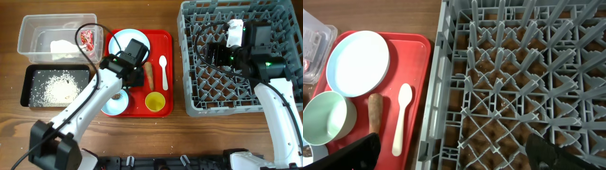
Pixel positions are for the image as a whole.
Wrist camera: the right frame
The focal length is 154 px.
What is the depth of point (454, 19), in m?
0.369
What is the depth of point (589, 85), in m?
0.287
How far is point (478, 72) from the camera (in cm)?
33.0
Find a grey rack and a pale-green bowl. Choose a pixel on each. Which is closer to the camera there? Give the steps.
Grey rack: pixel (516, 85), depth ≈ 31.0 cm
Pale-green bowl: pixel (327, 118), depth ≈ 37.4 cm
Compare the depths: 31.0 < 37.4
Closer: grey rack
